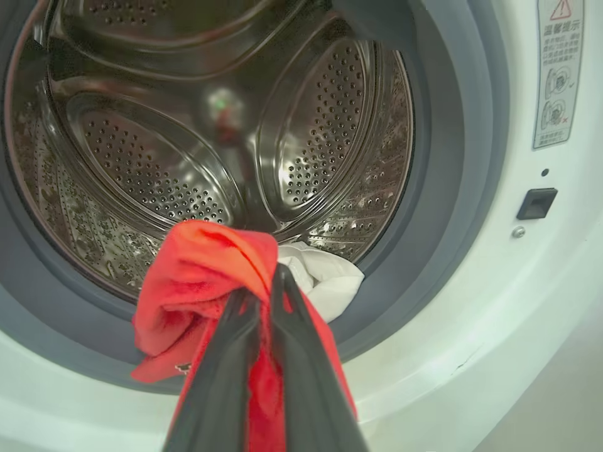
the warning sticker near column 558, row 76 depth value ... 15.6 cm
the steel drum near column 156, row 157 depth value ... 47.5 cm
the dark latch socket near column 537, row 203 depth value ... 20.1 cm
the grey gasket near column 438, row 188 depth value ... 19.6 cm
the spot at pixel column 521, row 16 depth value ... 13.6 cm
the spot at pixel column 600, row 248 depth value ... 21.2 cm
